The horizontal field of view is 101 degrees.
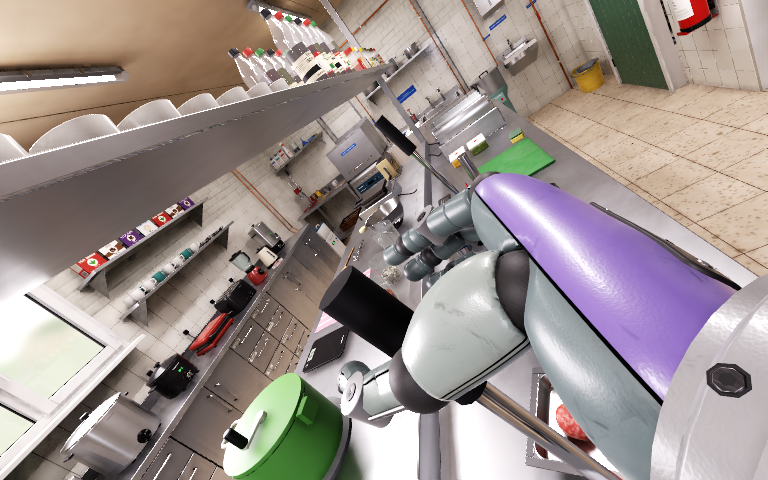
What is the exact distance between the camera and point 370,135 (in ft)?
14.316

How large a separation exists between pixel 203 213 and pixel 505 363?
4.110 metres

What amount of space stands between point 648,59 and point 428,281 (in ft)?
12.378

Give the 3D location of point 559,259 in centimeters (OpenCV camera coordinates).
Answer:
(3.8, 0.4, 6.8)

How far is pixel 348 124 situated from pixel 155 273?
3.231m

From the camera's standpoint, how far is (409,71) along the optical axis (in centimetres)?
437.4

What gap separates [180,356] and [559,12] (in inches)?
209.23

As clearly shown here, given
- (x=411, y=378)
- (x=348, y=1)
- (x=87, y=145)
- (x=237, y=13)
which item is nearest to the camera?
(x=411, y=378)

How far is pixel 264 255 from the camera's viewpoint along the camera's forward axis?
11.049 ft

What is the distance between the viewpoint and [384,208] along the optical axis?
6.417ft

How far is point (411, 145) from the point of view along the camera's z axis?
685mm

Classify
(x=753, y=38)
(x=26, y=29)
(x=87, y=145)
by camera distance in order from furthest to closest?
(x=753, y=38)
(x=26, y=29)
(x=87, y=145)

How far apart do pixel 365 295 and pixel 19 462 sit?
2619mm

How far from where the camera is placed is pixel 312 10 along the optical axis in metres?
3.529

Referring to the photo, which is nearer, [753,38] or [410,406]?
[410,406]

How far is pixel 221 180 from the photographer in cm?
409.2

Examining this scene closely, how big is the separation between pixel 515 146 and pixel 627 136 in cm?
177.1

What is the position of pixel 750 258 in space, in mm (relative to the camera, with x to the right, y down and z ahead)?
(1614, 81, 1397)

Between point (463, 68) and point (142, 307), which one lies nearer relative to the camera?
point (142, 307)

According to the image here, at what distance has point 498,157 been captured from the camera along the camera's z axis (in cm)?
162.4

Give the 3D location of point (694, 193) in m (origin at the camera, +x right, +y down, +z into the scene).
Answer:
(1.785, -0.267, 1.824)

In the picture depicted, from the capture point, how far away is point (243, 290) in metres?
2.854
